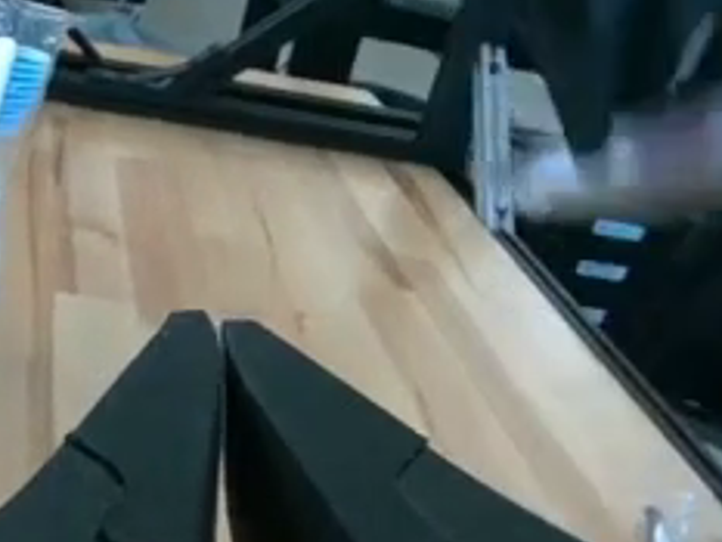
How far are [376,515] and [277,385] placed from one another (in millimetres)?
24

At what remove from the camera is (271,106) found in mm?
792

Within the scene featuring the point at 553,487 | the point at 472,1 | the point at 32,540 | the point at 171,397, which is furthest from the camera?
the point at 472,1

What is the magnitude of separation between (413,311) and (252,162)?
18.7 cm

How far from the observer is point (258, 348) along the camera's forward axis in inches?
3.85

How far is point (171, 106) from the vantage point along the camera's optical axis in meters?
0.740

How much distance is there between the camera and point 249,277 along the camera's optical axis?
57.8 centimetres

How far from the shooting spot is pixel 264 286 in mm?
574

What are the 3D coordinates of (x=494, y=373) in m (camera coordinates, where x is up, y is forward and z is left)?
(-0.054, 0.575, -0.067)

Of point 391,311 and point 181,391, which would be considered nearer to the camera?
point 181,391

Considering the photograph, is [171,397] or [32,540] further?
[171,397]

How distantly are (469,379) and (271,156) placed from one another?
0.257 m

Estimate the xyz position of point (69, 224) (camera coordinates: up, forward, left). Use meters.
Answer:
(0.026, 0.561, 0.167)

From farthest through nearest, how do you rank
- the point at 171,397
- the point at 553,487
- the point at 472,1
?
1. the point at 472,1
2. the point at 553,487
3. the point at 171,397

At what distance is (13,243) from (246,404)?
1.538ft

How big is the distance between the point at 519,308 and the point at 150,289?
0.239 m

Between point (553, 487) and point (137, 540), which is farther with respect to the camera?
point (553, 487)

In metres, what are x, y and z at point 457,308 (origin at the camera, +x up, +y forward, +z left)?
(-0.021, 0.626, -0.053)

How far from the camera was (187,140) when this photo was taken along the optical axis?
72.1cm

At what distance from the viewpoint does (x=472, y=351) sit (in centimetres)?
58.8

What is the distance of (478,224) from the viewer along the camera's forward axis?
2.449 ft

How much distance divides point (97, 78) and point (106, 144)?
0.082 m

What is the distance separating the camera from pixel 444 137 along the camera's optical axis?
0.815m
